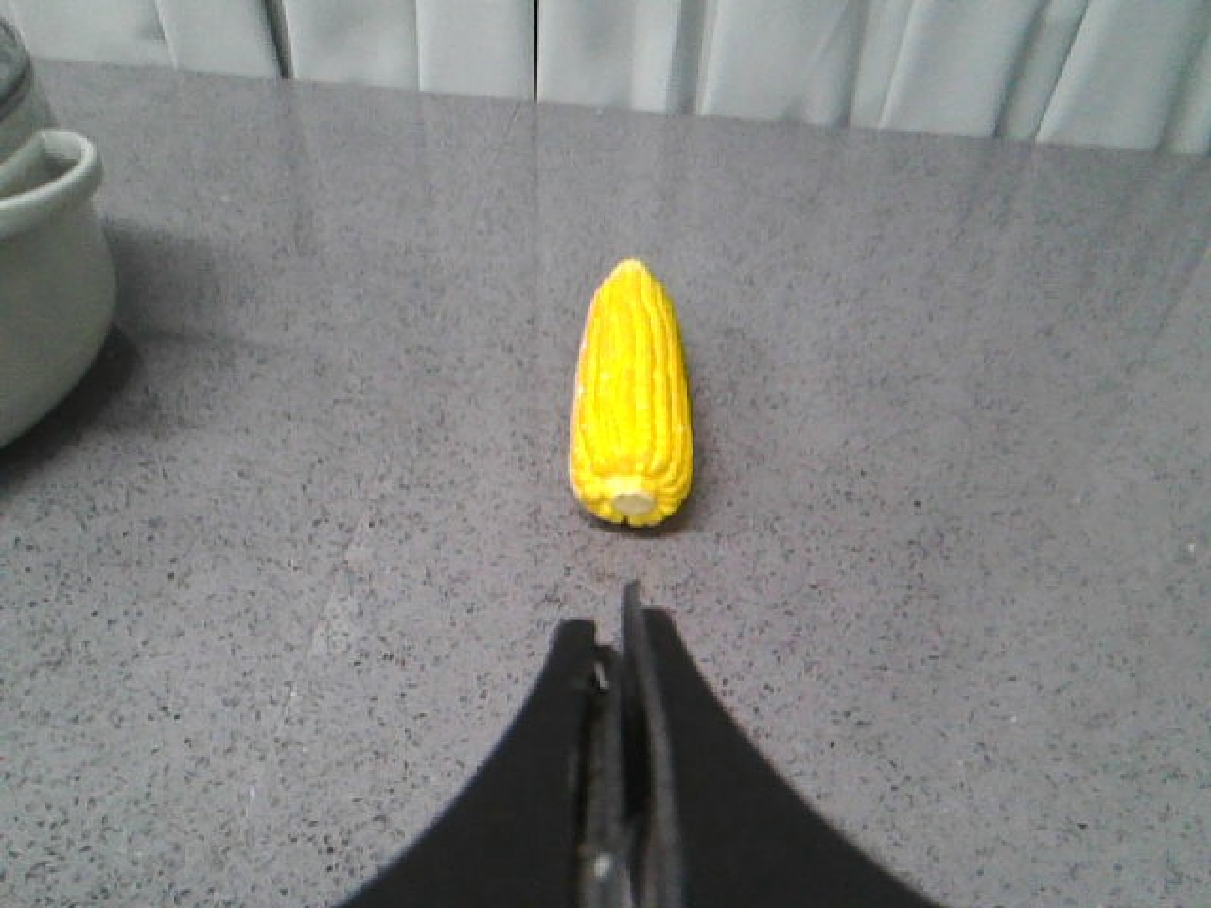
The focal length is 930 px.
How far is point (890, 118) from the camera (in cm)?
71.9
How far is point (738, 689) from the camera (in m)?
0.334
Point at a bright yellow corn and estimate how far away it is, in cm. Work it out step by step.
Location: (632, 439)
Edges: (576, 392), (687, 392)
Apparent size = 687 − 576 = 111 px
Physical size ≈ 4.8 cm
Depth = focal length × physical size / apparent size = 930 × 4.8 / 111 = 40.2 cm
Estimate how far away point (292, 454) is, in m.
0.413
